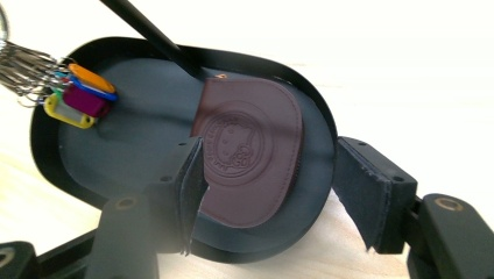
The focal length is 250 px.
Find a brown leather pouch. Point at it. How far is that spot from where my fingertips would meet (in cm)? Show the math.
Where the fingertips would meet: at (266, 154), depth: about 11.2 cm
Brown leather pouch: at (247, 121), depth: about 18.2 cm
Ahead = object depth - fingertip depth = 18.2 - 11.2 = 7.0 cm
Right of the fingertips: about -0.8 cm
Down from the fingertips: about -1.9 cm
Straight-line distance = sqrt(ahead^2 + right^2 + down^2) = sqrt(7.0^2 + (-0.8)^2 + (-1.9)^2) = 7.3 cm
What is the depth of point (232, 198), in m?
0.18
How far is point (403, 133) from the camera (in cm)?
18.2
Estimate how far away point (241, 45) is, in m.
0.24
